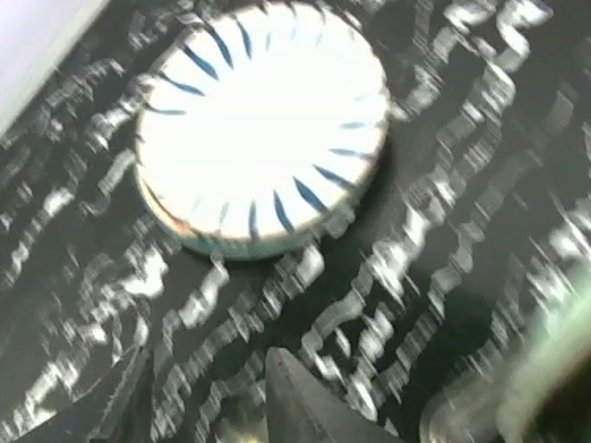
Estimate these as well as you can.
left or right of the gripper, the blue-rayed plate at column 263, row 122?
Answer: Right
